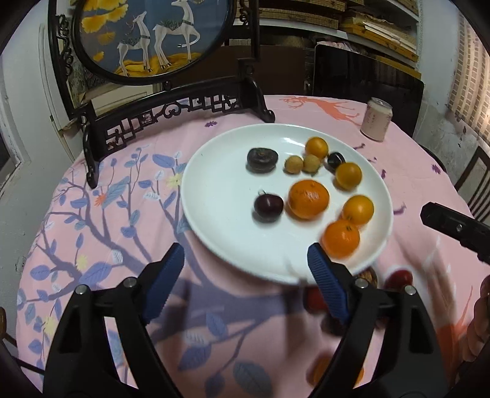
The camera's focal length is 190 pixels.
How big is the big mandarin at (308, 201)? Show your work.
True span ≈ 4.3 cm
Edges: (308, 179), (308, 220)
Span in pixels = 220 - 179 = 41 px
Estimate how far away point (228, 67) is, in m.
0.88
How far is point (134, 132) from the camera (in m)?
0.32
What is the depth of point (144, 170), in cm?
26.8
